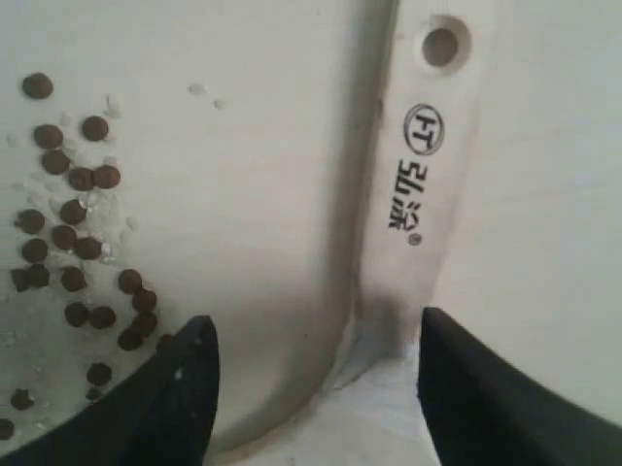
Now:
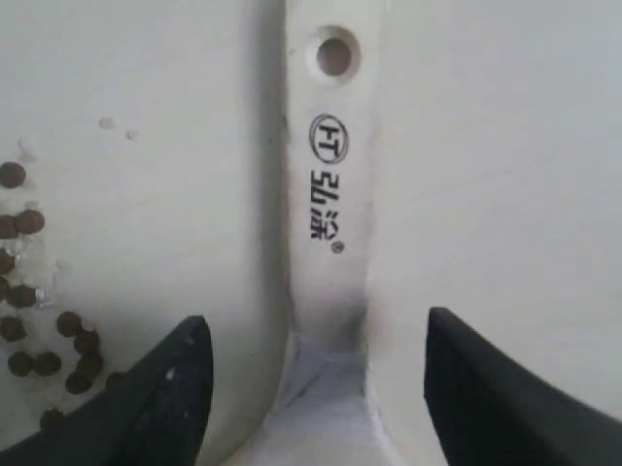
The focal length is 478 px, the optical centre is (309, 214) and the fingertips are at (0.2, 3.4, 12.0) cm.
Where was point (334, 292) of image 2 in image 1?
[403, 283]
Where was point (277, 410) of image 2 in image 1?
[326, 391]
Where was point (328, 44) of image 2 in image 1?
[435, 33]
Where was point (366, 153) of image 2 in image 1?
[460, 148]
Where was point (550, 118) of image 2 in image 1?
out of view
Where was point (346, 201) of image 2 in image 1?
[431, 194]
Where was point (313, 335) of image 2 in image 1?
[374, 323]
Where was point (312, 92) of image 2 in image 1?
[414, 80]
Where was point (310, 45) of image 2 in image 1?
[419, 32]
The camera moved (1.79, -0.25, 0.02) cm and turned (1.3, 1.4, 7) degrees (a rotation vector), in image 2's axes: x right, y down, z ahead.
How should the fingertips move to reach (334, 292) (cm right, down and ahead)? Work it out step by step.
In image 1: (403, 283)
Lens distortion: small
Corrected for the turn = (403, 283) rotated by (-1.3, -1.4, -7) degrees = (400, 282)
Disparity in x = 400 - 334 = 66 px
Pixels from centre = 400 - 309 = 91 px
Depth = (focal length * move right - pixels from centre * move ahead) / disparity = (478 * 1.79 - 91 * 0.02) / 66 = (855.62 - 1.82) / 66 = 853.8 / 66 = 12.9 cm
Right of the camera = (x - centre x) * depth / focal length = (334 - 309) * 12.9 / 478 = 0.7 cm
Down from the camera = (y - centre y) * depth / focal length = (292 - 214) * 12.9 / 478 = 2.1 cm
From the fingertips = (right, down, depth) - fingertips = (0.7, 2.1, 12.9) - (0.2, 3.4, 12.0) = (0.5, -1.3, 0.9) cm
Between the fingers? maybe
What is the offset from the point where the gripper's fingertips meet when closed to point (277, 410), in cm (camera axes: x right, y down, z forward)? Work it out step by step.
In image 1: (326, 391)
Lens distortion: small
Corrected for the turn = (326, 391) rotated by (-1.3, -1.4, -7) degrees = (337, 400)
Disparity in x = 337 - 277 = 60 px
Pixels from centre = 337 - 309 = 28 px
Depth = (focal length * move right - pixels from centre * move ahead) / disparity = (478 * 1.79 - 28 * 0.02) / 60 = (855.62 - 0.56) / 60 = 855.06 / 60 = 14.3 cm
Right of the camera = (x - centre x) * depth / focal length = (277 - 309) * 14.3 / 478 = -1.0 cm
Down from the camera = (y - centre y) * depth / focal length = (410 - 214) * 14.3 / 478 = 5.9 cm
From the fingertips = (right, down, depth) - fingertips = (-1.0, 5.9, 14.3) - (0.2, 3.4, 12.0) = (-1.2, 2.5, 2.3) cm
Between the fingers? no
